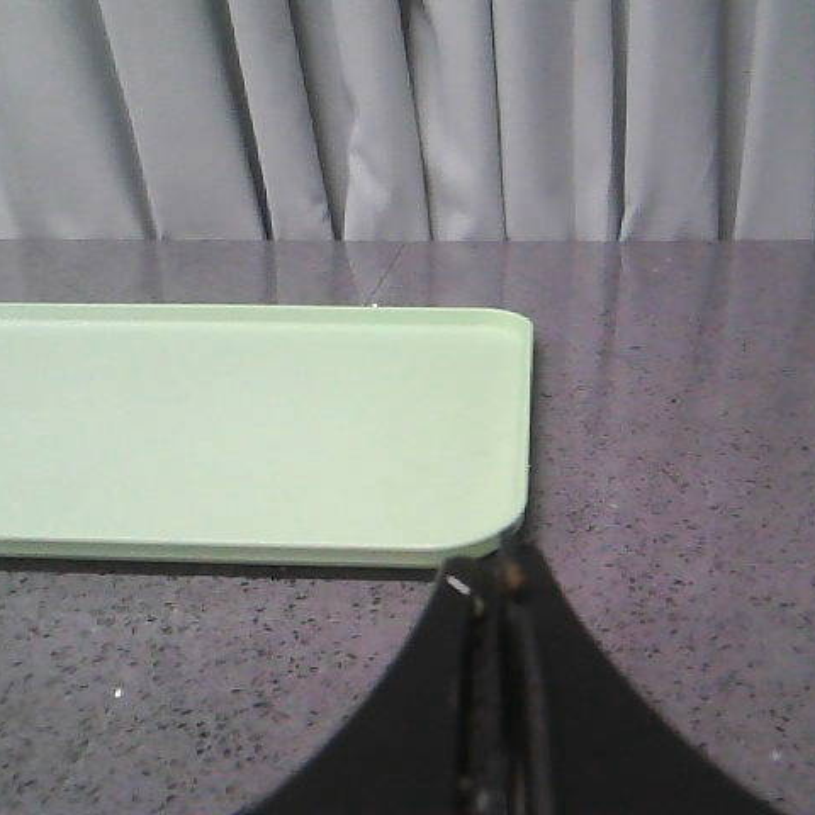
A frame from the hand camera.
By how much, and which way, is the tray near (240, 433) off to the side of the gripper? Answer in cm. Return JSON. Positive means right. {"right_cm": -11.3}
